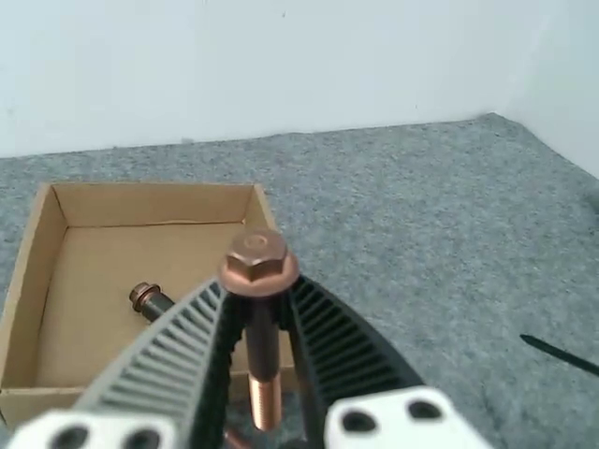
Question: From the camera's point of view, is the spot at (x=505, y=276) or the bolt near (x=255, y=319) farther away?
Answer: the spot at (x=505, y=276)

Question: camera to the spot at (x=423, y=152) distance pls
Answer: 574 millimeters

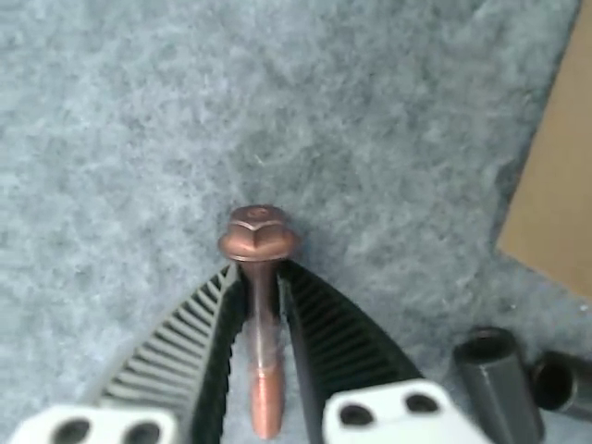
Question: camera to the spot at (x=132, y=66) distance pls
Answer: 104 millimeters

